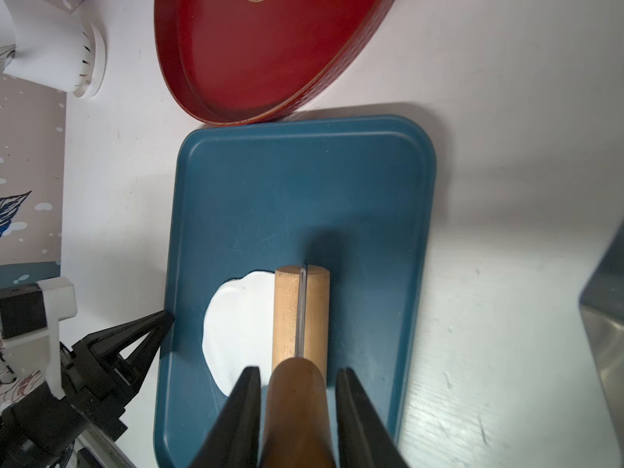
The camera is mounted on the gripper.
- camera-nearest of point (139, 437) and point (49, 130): point (139, 437)
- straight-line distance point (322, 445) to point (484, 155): 16.7 cm
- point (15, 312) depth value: 19.3 cm
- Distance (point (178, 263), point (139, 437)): 25.5 cm
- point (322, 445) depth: 6.4 cm
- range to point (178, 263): 30.7 cm
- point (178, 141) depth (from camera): 31.4 cm
